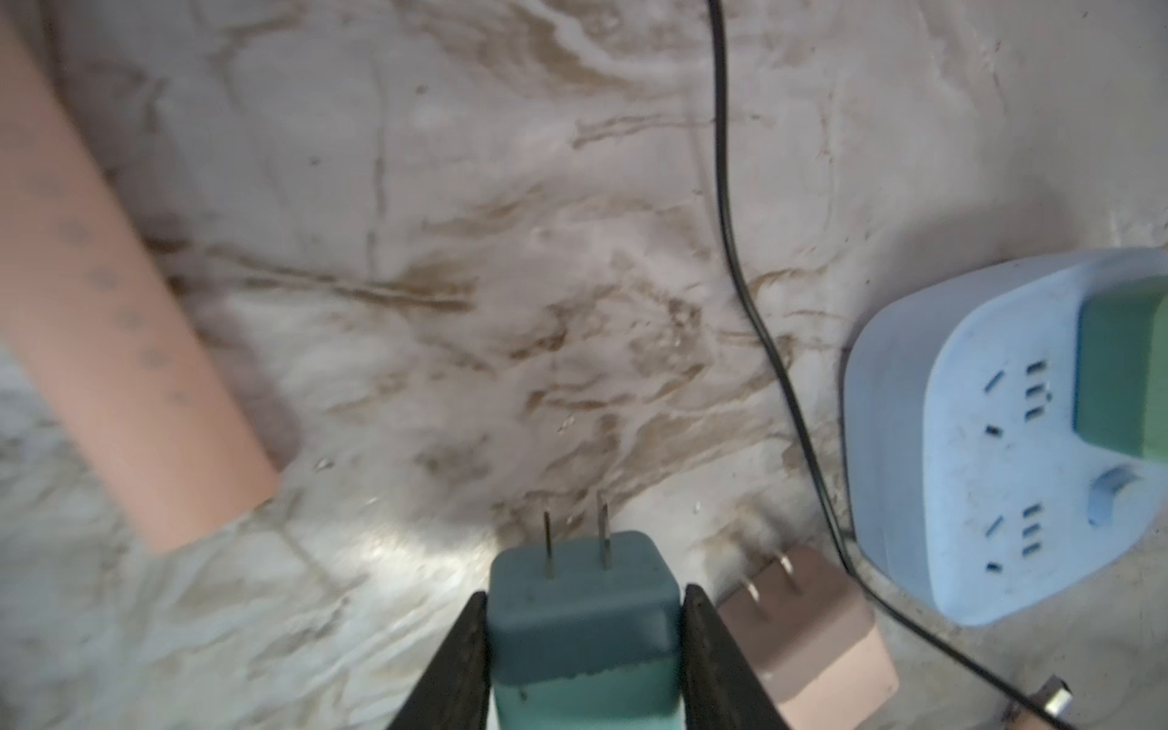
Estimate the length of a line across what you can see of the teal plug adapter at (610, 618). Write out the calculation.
Real span ~ 3.9 cm
Edges: (486, 620), (680, 617)
Apparent span = sqrt((680 - 486)**2 + (620 - 617)**2) = 194 px
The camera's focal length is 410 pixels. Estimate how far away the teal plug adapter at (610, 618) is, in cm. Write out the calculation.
Depth = focal length * real span / apparent span = 410 * 3.9 / 194 = 8.2 cm
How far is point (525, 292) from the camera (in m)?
0.11
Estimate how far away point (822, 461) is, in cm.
13.8
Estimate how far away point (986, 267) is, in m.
0.14
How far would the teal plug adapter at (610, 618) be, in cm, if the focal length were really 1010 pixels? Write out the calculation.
Depth = focal length * real span / apparent span = 1010 * 3.9 / 194 = 20.3 cm
